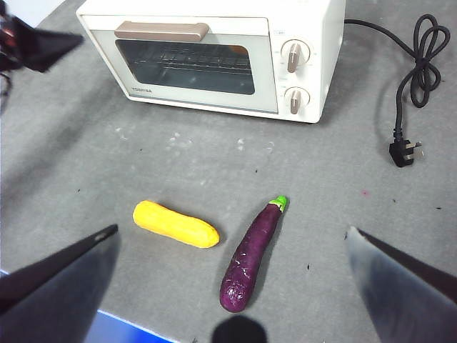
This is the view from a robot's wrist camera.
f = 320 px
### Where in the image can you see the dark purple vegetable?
[250, 256]

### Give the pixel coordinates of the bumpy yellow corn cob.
[175, 224]

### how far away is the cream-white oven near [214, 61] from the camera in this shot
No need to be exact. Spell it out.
forty-seven centimetres

